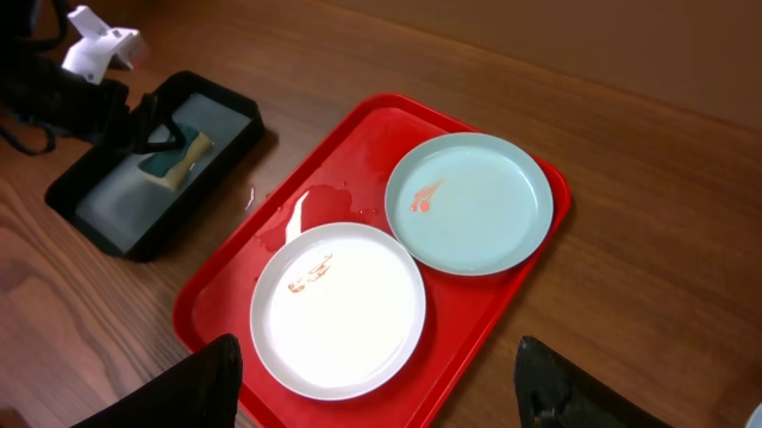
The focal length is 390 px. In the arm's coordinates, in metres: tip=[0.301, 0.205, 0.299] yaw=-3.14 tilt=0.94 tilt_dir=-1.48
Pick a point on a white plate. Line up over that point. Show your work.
White plate: at (339, 296)
Where the gripper would land: (414, 405)
Offset right in the picture ≈ -0.077 m
Offset up in the picture ≈ 0.106 m
Picture right, in the arm's axes = (cos(yaw), sin(yaw)) = (cos(-3.14), sin(-3.14)) = (-1.000, -0.002)
Picture up, in the arm's axes = (-sin(yaw), cos(yaw)) = (0.002, -1.000)
Move = offset right · picture right + offset up · picture up = -0.077 · (-1.000, -0.002) + 0.106 · (0.002, -1.000) = (0.077, -0.106) m
Target = tip + move = (0.301, 0.205) + (0.077, -0.106) = (0.378, 0.099) m
Distance to move = √(0.077² + (-0.106)²) = 0.131 m
Lined up already (within 0.02 m)? 0.131 ≥ 0.02, so no
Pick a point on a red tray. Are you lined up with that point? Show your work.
Red tray: at (345, 171)
Where the gripper would land: (414, 405)
Offset right in the picture ≈ -0.080 m
Offset up in the picture ≈ 0.271 m
Picture right, in the arm's axes = (cos(yaw), sin(yaw)) = (cos(-3.14), sin(-3.14)) = (-1.000, -0.002)
Picture up, in the arm's axes = (-sin(yaw), cos(yaw)) = (0.002, -1.000)
Move = offset right · picture right + offset up · picture up = -0.080 · (-1.000, -0.002) + 0.271 · (0.002, -1.000) = (0.081, -0.271) m
Target = tip + move = (0.301, 0.205) + (0.081, -0.271) = (0.382, -0.066) m
Distance to move = √(0.081² + (-0.271)²) = 0.283 m
Lined up (within 0.02 m)? 0.283 ≥ 0.02, so no
